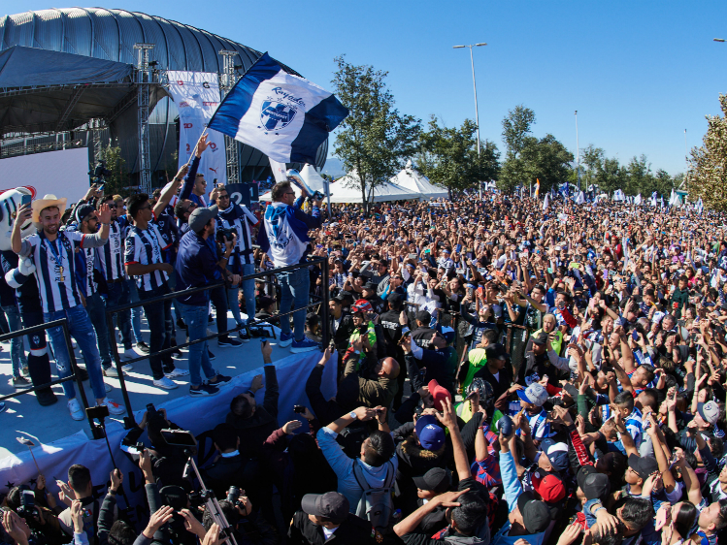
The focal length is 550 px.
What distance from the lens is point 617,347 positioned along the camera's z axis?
6.37m

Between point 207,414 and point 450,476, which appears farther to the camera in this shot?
point 207,414

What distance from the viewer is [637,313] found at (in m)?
7.90

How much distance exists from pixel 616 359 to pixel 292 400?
3593 mm

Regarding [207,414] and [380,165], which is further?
[380,165]

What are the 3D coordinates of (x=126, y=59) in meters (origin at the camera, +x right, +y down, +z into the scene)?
(-16.67, -14.99, 38.12)

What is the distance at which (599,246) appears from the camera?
15.9 m

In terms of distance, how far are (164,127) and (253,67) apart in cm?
3191

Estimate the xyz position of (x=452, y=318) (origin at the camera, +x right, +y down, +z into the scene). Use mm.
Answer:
(1121, 582, 7021)

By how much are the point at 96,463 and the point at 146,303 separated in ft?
3.92

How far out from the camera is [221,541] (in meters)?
2.77

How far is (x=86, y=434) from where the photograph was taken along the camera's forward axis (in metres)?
3.67

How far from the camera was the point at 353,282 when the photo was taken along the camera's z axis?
829 centimetres

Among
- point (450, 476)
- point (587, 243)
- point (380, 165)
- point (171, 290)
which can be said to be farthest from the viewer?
point (380, 165)

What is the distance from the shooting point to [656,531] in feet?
11.7

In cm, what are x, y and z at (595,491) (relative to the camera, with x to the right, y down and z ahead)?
(146, 138, 356)

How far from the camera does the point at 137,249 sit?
15.8 feet

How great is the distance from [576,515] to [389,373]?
1.73 m

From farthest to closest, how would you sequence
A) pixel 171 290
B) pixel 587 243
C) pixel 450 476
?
pixel 587 243 → pixel 171 290 → pixel 450 476

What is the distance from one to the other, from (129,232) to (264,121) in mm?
2073

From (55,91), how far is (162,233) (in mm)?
21914

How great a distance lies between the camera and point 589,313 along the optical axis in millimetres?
8040

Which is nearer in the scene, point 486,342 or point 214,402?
point 214,402
